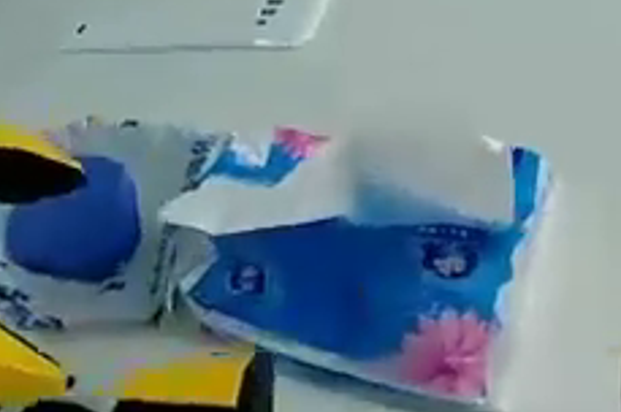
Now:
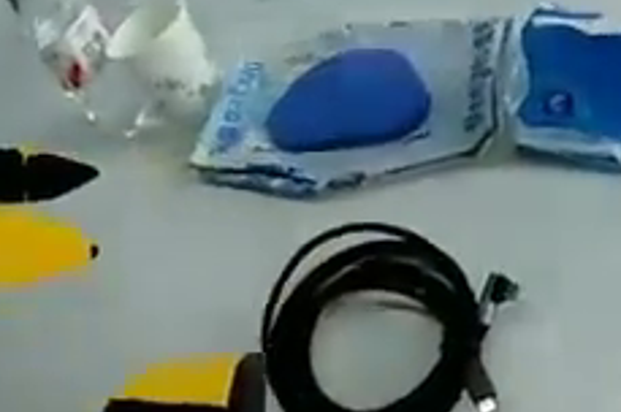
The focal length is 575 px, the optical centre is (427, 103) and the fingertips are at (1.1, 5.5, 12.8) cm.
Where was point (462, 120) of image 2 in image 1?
[150, 279]
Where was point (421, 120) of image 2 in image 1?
[124, 260]
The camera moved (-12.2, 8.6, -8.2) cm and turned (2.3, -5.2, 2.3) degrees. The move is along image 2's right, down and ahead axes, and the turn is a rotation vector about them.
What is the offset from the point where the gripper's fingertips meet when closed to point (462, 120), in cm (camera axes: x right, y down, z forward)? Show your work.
Same point in image 1: (150, 279)
Lens distortion: too large to triangulate
Depth ≈ 34.2 cm
Right of the camera = (x - centre x) * depth / focal length = (462 - 427) * 34.2 / 575 = 2.1 cm
Down from the camera = (y - centre y) * depth / focal length = (120 - 103) * 34.2 / 575 = 1.0 cm
From the fingertips = (right, down, depth) - fingertips = (2.1, 1.0, 34.2) - (1.1, 5.5, 12.8) = (1.0, -4.5, 21.4) cm
Between the fingers? no
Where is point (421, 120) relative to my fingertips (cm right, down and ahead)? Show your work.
Same point in image 1: (124, 260)
Lens distortion: too large to triangulate
Depth ≈ 35.1 cm
Right of the camera = (x - centre x) * depth / focal length = (421 - 427) * 35.1 / 575 = -0.4 cm
Down from the camera = (y - centre y) * depth / focal length = (120 - 103) * 35.1 / 575 = 1.0 cm
From the fingertips = (right, down, depth) - fingertips = (-0.4, 1.0, 35.1) - (1.1, 5.5, 12.8) = (-1.5, -4.5, 22.3) cm
Between the fingers? no
